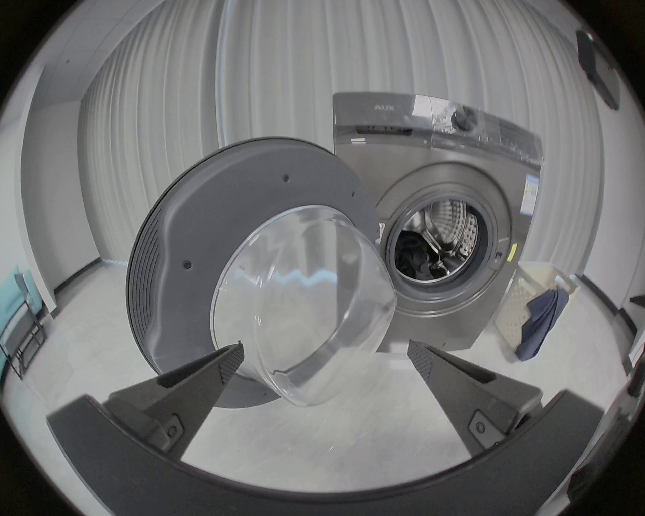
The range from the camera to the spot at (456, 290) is 444 millimetres.
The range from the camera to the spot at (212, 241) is 139 millimetres.
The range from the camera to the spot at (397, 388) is 494 millimetres.
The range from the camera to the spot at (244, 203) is 150 millimetres.
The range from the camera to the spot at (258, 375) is 157 millimetres.
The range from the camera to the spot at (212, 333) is 161 millimetres.
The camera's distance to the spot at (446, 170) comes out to 320 millimetres.
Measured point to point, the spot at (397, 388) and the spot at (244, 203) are 704 millimetres apart.
